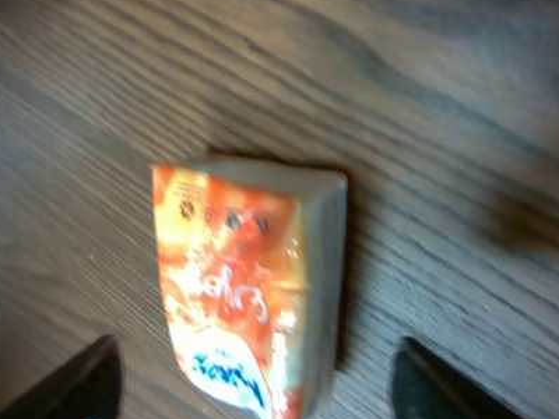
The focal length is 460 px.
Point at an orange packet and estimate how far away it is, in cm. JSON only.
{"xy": [250, 212], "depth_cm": 11.5}
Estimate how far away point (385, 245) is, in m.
0.127
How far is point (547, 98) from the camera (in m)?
0.097
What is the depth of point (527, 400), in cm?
11.8
